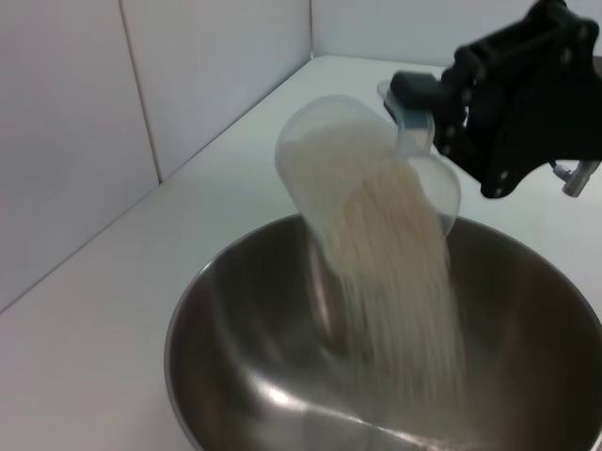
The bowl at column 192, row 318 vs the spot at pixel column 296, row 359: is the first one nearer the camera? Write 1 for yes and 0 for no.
1
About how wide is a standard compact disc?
A standard compact disc is about 12 centimetres across.
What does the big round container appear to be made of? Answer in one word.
Metal
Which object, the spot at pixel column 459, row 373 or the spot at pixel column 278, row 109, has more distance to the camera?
The spot at pixel column 278, row 109.
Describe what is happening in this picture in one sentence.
A dark gripper is tipping a clear cup so that white, rice-like grains pour into a shiny round container on a white surface.
